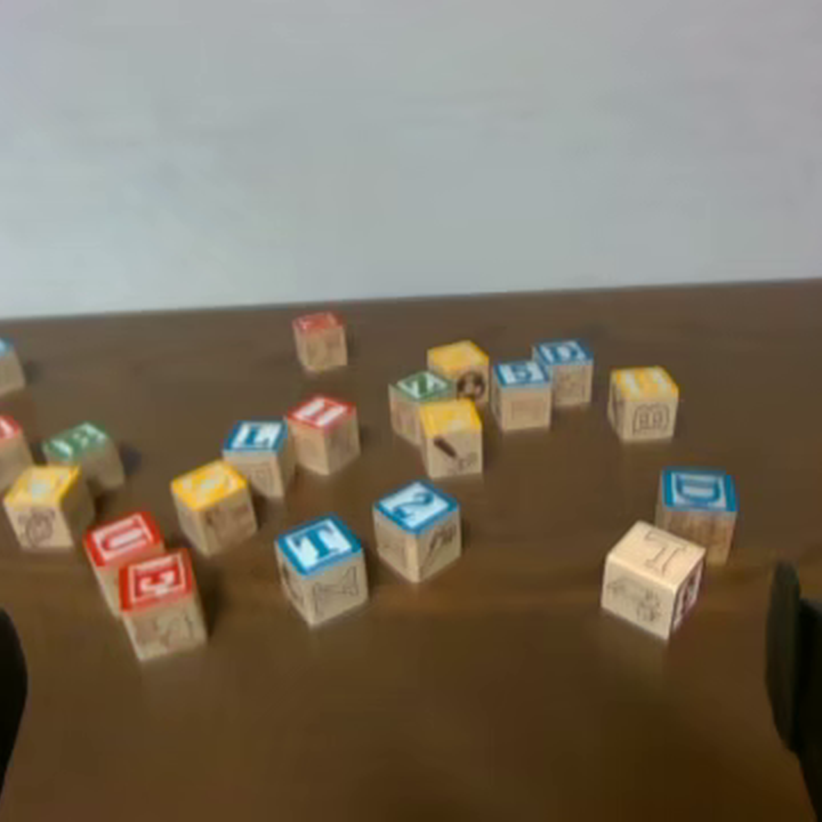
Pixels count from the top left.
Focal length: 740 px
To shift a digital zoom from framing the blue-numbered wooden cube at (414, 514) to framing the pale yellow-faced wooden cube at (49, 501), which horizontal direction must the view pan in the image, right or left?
left
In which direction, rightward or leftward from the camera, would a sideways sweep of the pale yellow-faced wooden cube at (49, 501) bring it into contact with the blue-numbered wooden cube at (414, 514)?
rightward
